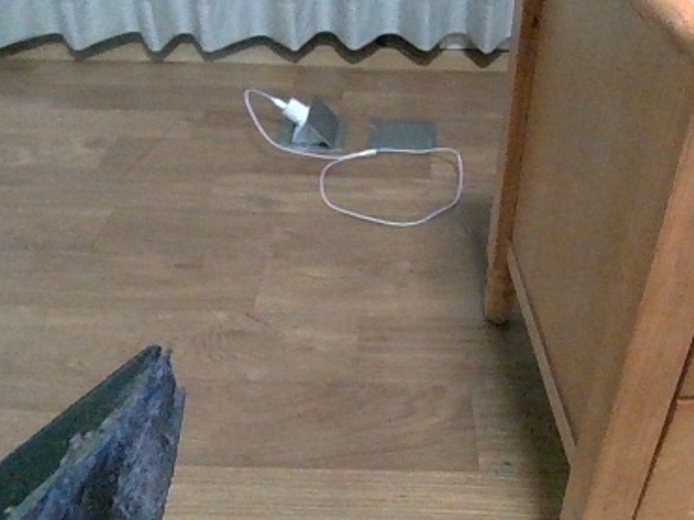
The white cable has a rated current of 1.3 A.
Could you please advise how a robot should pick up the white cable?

Please grip it gently and lift it slowly, without tugging on the end that is plugged in.

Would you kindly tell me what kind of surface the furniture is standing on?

It is standing on a brown floor with a wood-plank look.

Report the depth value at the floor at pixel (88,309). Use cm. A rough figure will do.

Approx. 95cm

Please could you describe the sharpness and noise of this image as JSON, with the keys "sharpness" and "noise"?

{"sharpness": "somewhat soft", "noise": "visible grain"}

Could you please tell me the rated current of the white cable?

The white cable has a rated current of 1.3 A.

